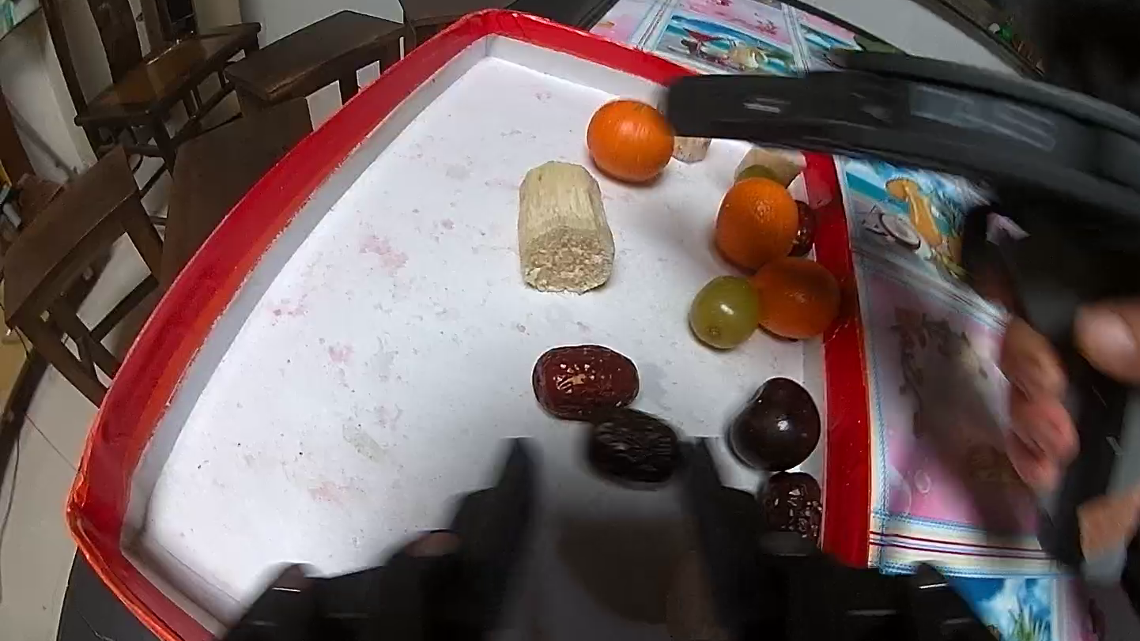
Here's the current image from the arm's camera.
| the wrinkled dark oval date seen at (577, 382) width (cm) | 2.1 |
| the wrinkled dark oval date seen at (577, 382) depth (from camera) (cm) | 13.1 |
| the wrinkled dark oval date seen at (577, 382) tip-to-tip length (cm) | 3.0 |
